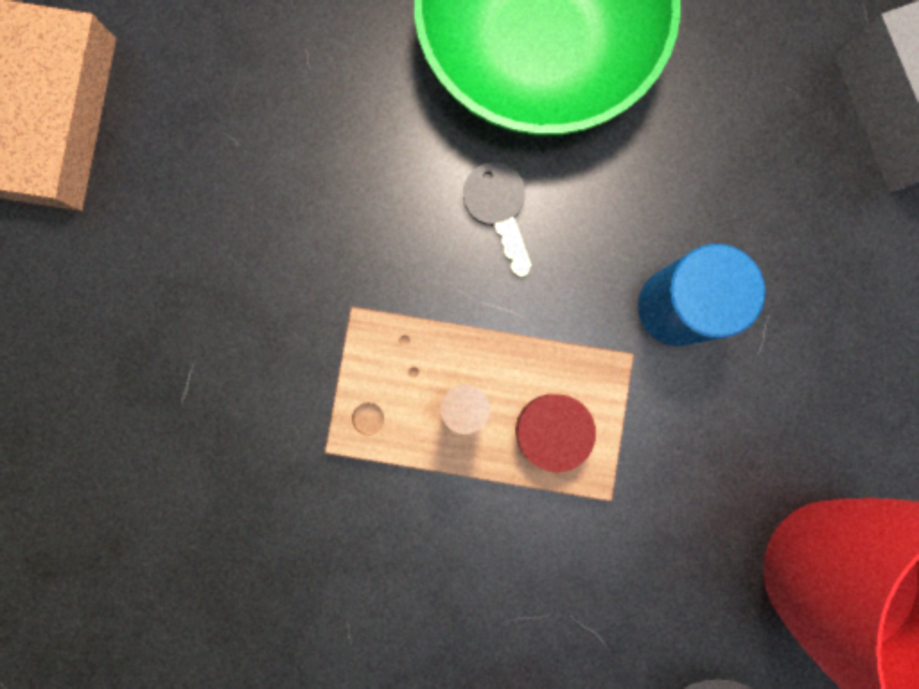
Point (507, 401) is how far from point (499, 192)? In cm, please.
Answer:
9 cm
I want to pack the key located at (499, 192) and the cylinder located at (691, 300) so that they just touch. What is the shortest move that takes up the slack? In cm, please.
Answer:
5 cm
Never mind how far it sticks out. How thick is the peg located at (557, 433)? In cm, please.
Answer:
3 cm
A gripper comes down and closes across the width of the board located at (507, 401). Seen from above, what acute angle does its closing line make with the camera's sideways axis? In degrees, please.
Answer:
81°
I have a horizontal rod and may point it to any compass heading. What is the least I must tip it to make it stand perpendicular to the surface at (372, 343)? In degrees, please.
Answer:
90°
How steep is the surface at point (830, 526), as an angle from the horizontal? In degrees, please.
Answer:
84°
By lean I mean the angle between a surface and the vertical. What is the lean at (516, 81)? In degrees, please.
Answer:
90°
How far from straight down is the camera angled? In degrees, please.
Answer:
4°
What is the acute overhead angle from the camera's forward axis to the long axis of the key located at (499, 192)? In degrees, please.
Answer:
37°
